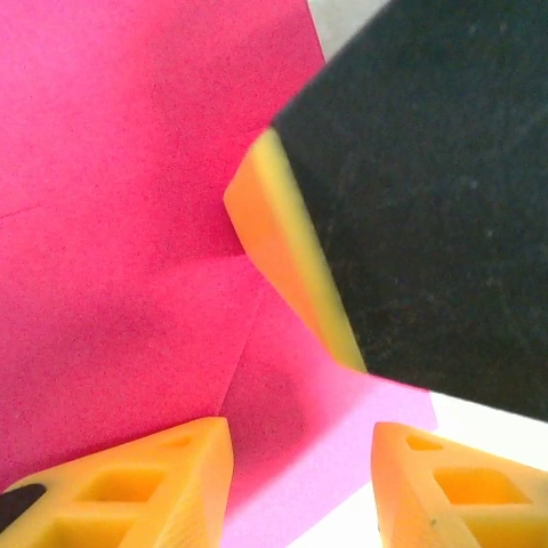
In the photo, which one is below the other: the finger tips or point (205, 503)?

Point (205, 503)

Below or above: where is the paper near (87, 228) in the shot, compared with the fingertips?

Above

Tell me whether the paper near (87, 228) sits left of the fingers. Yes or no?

Yes

